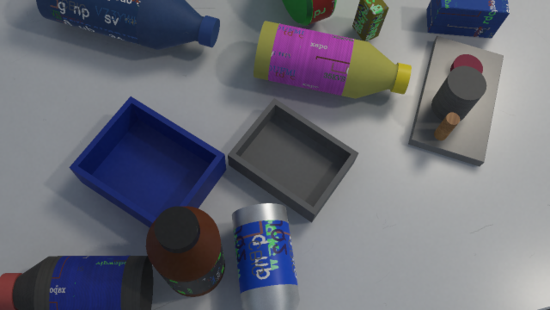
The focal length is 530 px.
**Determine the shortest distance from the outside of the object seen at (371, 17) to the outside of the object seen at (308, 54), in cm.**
2.6

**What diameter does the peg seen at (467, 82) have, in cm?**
3.7

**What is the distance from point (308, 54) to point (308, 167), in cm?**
10.9

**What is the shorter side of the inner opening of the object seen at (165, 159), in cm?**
7.6

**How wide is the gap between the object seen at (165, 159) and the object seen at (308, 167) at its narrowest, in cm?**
0.5

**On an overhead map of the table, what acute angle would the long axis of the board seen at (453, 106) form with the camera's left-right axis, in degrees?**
72

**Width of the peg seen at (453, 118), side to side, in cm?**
1.3

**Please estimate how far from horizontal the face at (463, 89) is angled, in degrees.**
0

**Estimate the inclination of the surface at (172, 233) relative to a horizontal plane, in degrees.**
0

